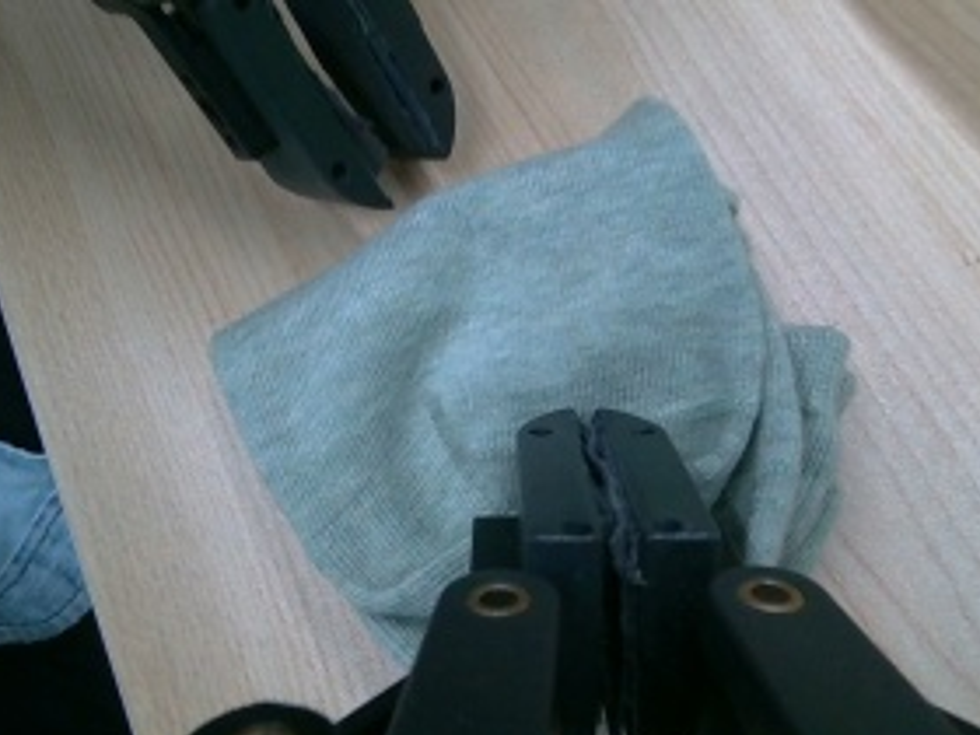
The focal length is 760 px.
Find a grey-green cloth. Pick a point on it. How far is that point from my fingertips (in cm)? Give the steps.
Where the fingertips would meet: at (580, 464), depth ≈ 11.2 cm
Grey-green cloth: at (554, 292), depth ≈ 9.8 cm
Forward = object depth - fingertip depth = 9.8 - 11.2 = -1.4 cm
Right of the fingertips ≈ -0.4 cm
Down from the fingertips ≈ -2.3 cm
Distance = sqrt(forward^2 + right^2 + down^2) = sqrt((-1.4)^2 + (-0.4)^2 + (-2.3)^2) = 2.7 cm
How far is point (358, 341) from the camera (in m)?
0.114
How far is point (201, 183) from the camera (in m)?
0.156
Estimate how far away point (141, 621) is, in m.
0.130
